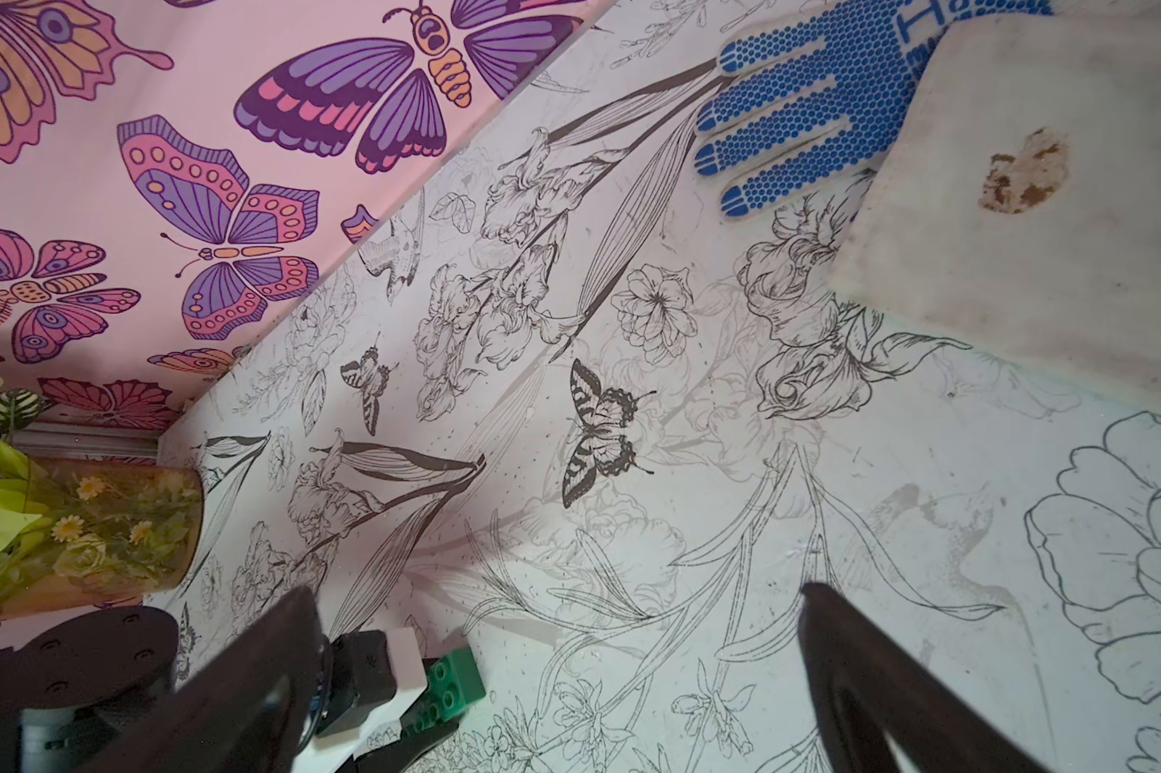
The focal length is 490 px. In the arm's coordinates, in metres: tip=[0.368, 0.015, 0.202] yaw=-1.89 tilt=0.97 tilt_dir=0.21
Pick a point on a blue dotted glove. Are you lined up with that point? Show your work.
Blue dotted glove: pixel (853, 84)
Spot straight below the gripper: (790, 555)
Gap right in the picture ≈ 0.066 m
Gap up in the picture ≈ 0.225 m
Picture right, in the arm's axes = (cos(yaw), sin(yaw)) = (cos(-1.89), sin(-1.89)) = (-0.314, -0.949)
Picture up, in the arm's axes = (-sin(yaw), cos(yaw)) = (0.949, -0.314)
Move = gap right * picture right + gap up * picture up = 0.066 * (-0.314, -0.949) + 0.225 * (0.949, -0.314) = (0.193, -0.133) m
New position = tip + move = (0.368, 0.015) + (0.193, -0.133) = (0.561, -0.118) m
Length of the move = sqrt(0.193^2 + (-0.133)^2) = 0.234 m
Lined up (within 0.02 m)? 0.234 >= 0.02, so no
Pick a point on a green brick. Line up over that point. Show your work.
Green brick: pixel (452, 679)
Spot straight below the gripper: (790, 555)
Gap right in the picture ≈ -0.215 m
Gap up in the picture ≈ -0.079 m
Picture right, in the arm's axes = (cos(yaw), sin(yaw)) = (cos(-1.89), sin(-1.89)) = (-0.314, -0.949)
Picture up, in the arm's axes = (-sin(yaw), cos(yaw)) = (0.949, -0.314)
Move = gap right * picture right + gap up * picture up = -0.215 * (-0.314, -0.949) + (-0.079) * (0.949, -0.314) = (-0.007, 0.229) m
New position = tip + move = (0.368, 0.015) + (-0.007, 0.229) = (0.361, 0.244) m
Length of the move = sqrt((-0.007)^2 + 0.229^2) = 0.229 m
Lined up before the move (within 0.02 m)? 0.229 >= 0.02, so no
